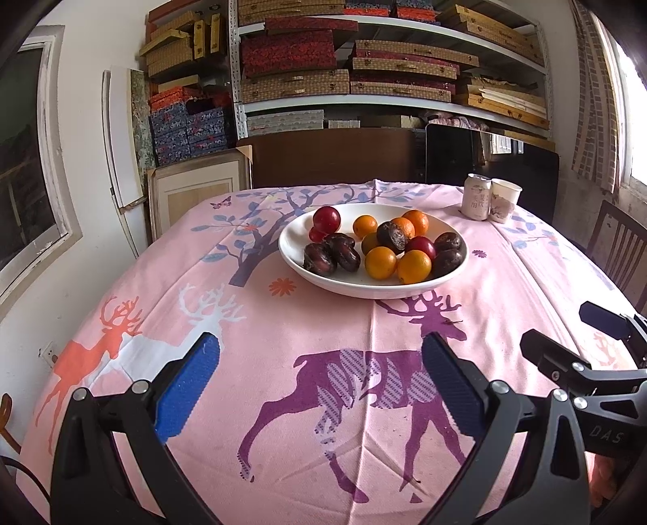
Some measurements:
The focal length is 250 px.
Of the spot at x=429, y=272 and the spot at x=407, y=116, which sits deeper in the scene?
The spot at x=407, y=116 is further.
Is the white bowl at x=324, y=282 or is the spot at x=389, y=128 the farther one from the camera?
the spot at x=389, y=128
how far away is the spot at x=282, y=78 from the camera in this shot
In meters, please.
The spot at x=282, y=78 sits about 0.933 m away.
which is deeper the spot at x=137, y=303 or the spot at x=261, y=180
The spot at x=261, y=180.
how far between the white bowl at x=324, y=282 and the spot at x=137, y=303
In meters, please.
My estimate is 0.249 m.
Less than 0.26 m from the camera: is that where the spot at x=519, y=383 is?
Yes.
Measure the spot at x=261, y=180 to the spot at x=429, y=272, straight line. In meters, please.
Close to 1.108 m.
